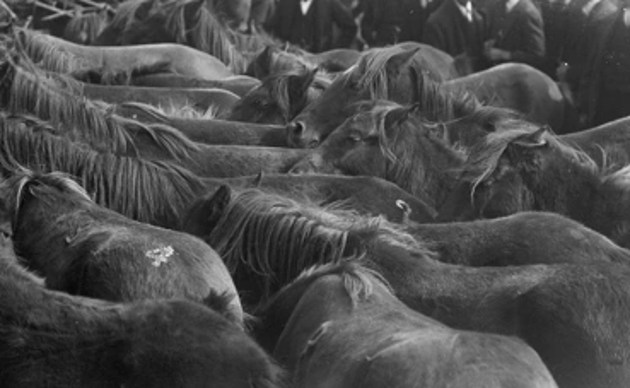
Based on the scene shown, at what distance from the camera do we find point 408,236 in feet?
18.5

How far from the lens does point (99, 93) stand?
985cm

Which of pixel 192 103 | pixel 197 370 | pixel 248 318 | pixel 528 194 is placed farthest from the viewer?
pixel 192 103

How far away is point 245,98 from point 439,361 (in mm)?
5853

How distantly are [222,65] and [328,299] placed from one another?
314 inches

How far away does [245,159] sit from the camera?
765 centimetres

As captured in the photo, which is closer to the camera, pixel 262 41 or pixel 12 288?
pixel 12 288

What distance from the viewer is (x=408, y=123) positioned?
8.00 metres

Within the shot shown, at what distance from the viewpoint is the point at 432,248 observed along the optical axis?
5.81m

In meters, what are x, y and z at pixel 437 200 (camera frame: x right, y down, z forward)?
(0.76, 0.04, 7.84)

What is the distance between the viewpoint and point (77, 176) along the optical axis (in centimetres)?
692

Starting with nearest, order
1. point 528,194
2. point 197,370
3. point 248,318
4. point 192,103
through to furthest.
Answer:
point 197,370 < point 248,318 < point 528,194 < point 192,103

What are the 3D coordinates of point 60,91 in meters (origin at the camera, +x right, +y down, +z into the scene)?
(-1.68, -0.68, 8.25)

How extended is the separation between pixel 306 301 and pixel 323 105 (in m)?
3.98

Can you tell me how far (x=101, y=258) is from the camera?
5.53 m

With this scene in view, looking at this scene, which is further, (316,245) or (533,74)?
(533,74)

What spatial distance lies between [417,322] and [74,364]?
1.30 m

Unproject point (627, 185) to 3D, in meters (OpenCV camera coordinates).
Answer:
(1.66, -0.05, 6.73)

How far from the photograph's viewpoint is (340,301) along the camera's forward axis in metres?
4.89

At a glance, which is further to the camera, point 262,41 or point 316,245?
point 262,41

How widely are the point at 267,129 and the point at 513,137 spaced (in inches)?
81.1

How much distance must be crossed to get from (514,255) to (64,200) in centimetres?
221

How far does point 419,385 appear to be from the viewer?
409 centimetres
